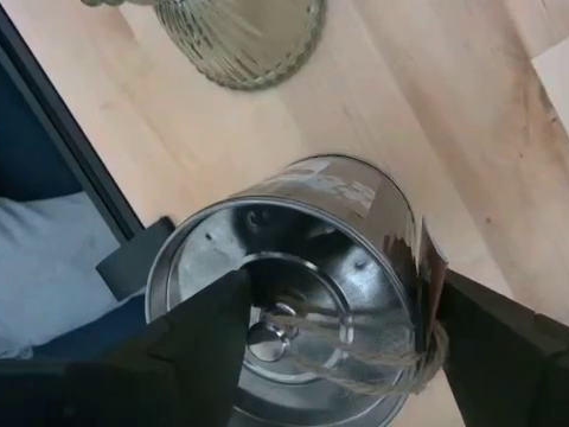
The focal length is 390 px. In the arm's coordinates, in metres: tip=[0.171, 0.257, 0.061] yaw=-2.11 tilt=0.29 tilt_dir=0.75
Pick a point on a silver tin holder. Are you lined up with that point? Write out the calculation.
Silver tin holder: pixel (320, 254)
Going straight down, the gripper lands at: (340, 279)
Error right in the picture: about -0.004 m
Error up in the picture: about 0.010 m
Picture right, in the arm's axes = (cos(yaw), sin(yaw)) = (cos(-2.11), sin(-2.11)) = (-0.513, -0.858)
Picture up, in the arm's axes = (-sin(yaw), cos(yaw)) = (0.858, -0.513)
Move = error right * picture right + error up * picture up = -0.004 * (-0.513, -0.858) + 0.010 * (0.858, -0.513) = (0.011, -0.002) m
Target = tip + move = (0.171, 0.257) + (0.011, -0.002) = (0.182, 0.255) m
Distance to move = sqrt(0.011^2 + (-0.002)^2) = 0.011 m
Lined up (within 0.02 m)? 0.011 < 0.02, so yes
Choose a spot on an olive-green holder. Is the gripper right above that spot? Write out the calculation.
Olive-green holder: pixel (240, 37)
Going straight down, the gripper lands at: (340, 279)
Error right in the picture: about -0.062 m
Error up in the picture: about 0.077 m
Picture right, in the arm's axes = (cos(yaw), sin(yaw)) = (cos(-2.11), sin(-2.11)) = (-0.513, -0.858)
Picture up, in the arm's axes = (-sin(yaw), cos(yaw)) = (0.858, -0.513)
Move = error right * picture right + error up * picture up = -0.062 * (-0.513, -0.858) + 0.077 * (0.858, -0.513) = (0.098, 0.014) m
Target = tip + move = (0.171, 0.257) + (0.098, 0.014) = (0.269, 0.271) m
Distance to move = sqrt(0.098^2 + 0.014^2) = 0.099 m
Lined up (within 0.02 m)? 0.099 >= 0.02, so no
